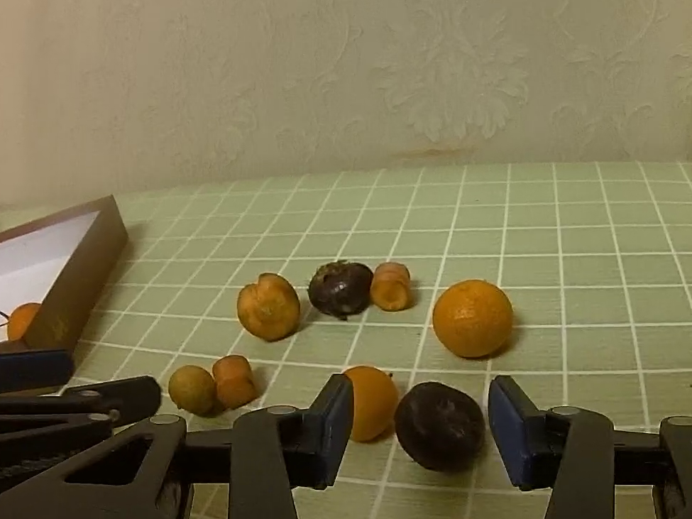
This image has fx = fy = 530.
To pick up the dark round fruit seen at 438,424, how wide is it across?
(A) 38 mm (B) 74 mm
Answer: A
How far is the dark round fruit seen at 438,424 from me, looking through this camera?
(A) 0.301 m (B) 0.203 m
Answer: B
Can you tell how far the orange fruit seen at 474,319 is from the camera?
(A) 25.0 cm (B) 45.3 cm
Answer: A
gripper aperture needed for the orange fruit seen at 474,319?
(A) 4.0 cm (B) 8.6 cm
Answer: A
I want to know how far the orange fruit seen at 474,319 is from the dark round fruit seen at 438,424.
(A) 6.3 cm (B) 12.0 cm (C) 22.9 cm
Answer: A
